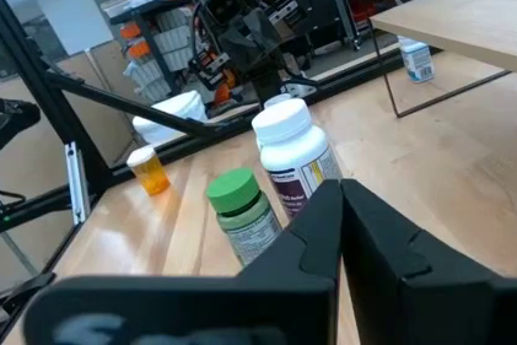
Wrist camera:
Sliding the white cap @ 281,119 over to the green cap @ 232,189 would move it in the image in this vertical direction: down.
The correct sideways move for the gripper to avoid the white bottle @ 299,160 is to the right.
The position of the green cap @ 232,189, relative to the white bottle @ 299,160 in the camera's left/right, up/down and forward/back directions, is 0.055 metres left, 0.025 metres down and 0.012 metres forward.
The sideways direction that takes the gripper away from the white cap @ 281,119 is right.
